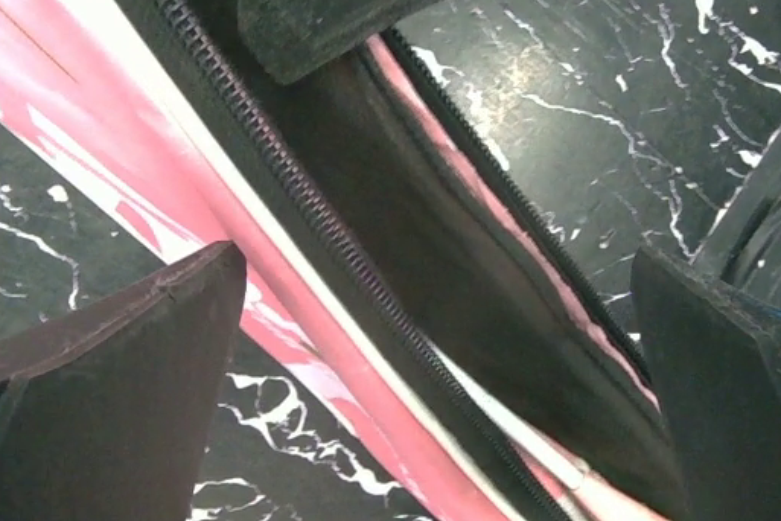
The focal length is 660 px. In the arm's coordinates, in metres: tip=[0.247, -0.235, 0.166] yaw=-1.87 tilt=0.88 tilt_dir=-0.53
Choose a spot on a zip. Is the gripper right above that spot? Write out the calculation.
Zip: at (271, 154)
Spot straight below the gripper: (436, 258)
Gap right in the image ≈ -0.036 m
Gap up in the image ≈ 0.023 m
Image right, in the arm's axes = (cos(yaw), sin(yaw)) = (cos(-1.87), sin(-1.87)) = (-0.295, -0.956)
Image up, in the arm's axes = (-sin(yaw), cos(yaw)) = (0.956, -0.295)
Move = gap right · image right + gap up · image up = -0.036 · (-0.295, -0.956) + 0.023 · (0.956, -0.295) = (0.033, 0.028) m
Target = tip + move = (0.247, -0.235) + (0.033, 0.028) = (0.280, -0.207) m
Length of the move = √(0.033² + 0.028²) = 0.043 m
Lined up (within 0.02 m)? 0.043 ≥ 0.02, so no
